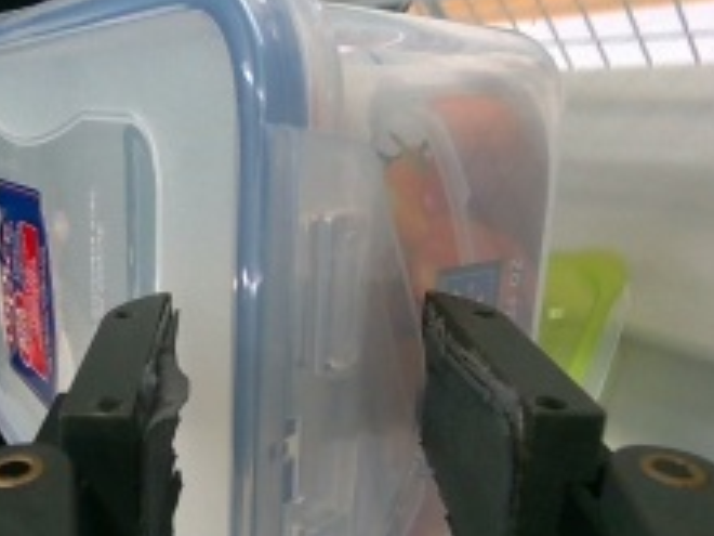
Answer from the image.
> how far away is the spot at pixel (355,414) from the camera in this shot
9.5 centimetres.
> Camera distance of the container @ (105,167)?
14.6 centimetres.
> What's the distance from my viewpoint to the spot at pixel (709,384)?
30.4 centimetres.
